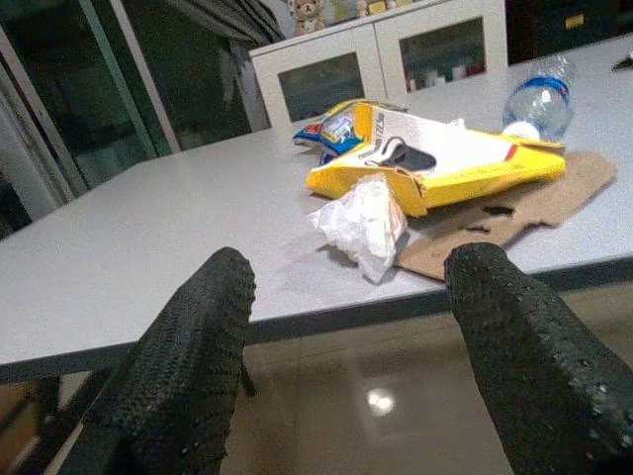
i need the depth for the crumpled white wrapper near (363, 221)
A rough figure will do. -> The depth is 0.25 meters.
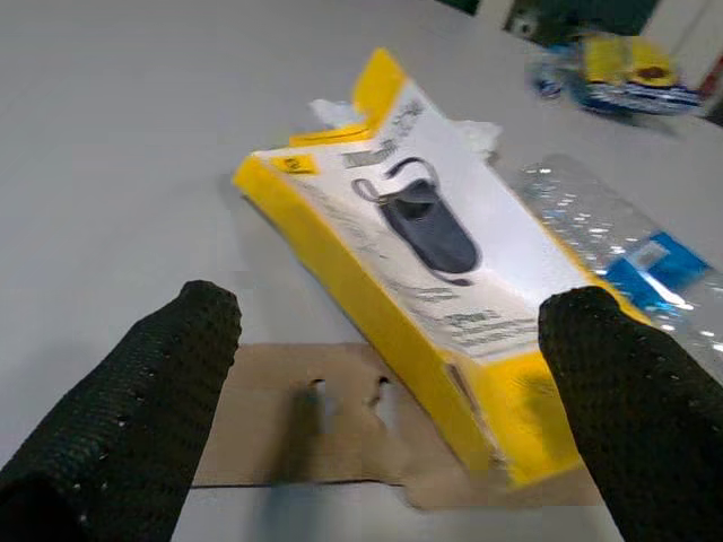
i need the depth for the flat brown cardboard scrap near (305, 429)
A rough figure will do. -> The depth is 0.15 meters.
